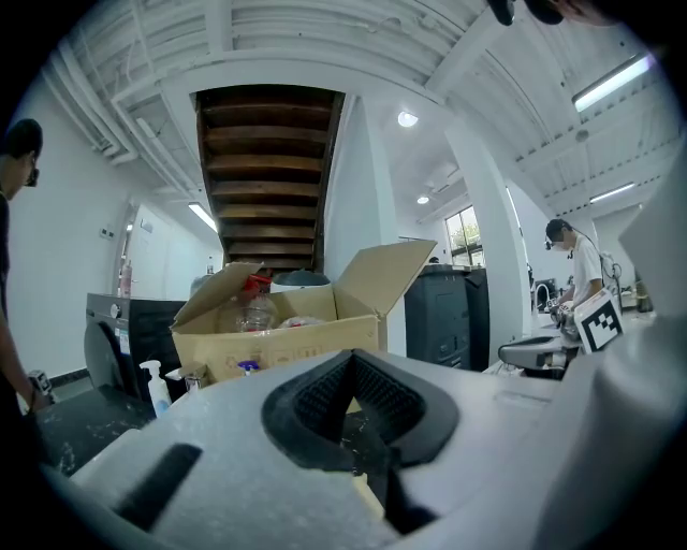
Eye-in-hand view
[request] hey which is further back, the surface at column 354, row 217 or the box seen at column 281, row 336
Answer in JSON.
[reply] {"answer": "surface at column 354, row 217"}
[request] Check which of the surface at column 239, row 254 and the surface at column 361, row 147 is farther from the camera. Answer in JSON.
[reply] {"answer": "surface at column 239, row 254"}
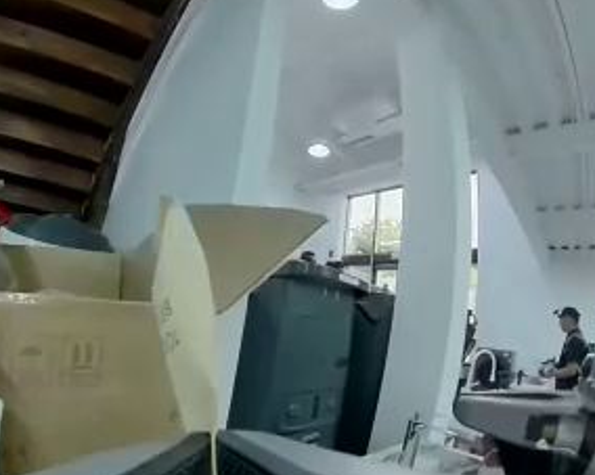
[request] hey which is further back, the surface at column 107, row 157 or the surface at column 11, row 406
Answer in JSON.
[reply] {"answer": "surface at column 107, row 157"}
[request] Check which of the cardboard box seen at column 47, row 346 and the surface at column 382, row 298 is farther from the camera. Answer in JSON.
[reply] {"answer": "surface at column 382, row 298"}
